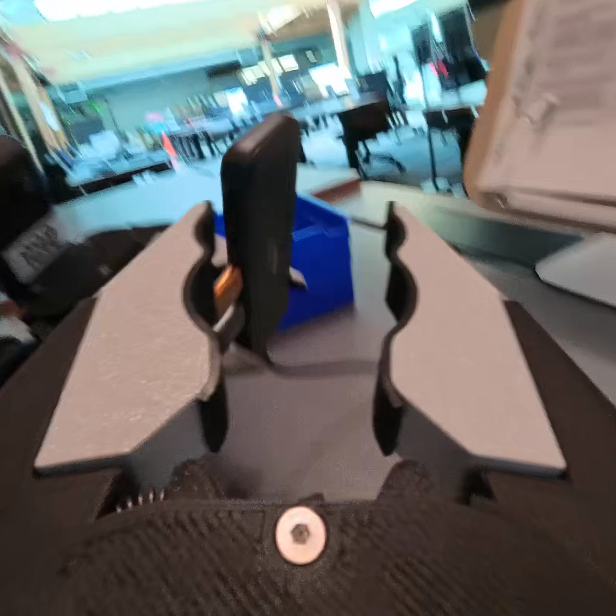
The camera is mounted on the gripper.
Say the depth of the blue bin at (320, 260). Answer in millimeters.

Its depth is about 437 millimetres.

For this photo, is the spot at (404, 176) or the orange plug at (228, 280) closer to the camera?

I'd say the orange plug at (228, 280).

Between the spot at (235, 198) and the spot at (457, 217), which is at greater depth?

The farther one is the spot at (457, 217).

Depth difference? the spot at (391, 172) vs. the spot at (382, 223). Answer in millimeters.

Just about 3354 millimetres.

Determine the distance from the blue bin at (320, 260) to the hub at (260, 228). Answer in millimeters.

Approximately 292 millimetres.

